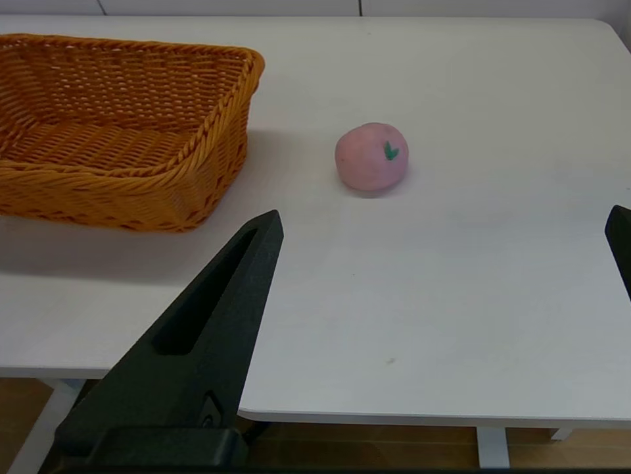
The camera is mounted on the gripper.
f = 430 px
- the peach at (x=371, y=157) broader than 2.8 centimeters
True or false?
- True
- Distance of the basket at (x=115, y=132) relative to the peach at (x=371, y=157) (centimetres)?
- 27.1 centimeters
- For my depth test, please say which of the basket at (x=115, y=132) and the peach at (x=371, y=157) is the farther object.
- The basket
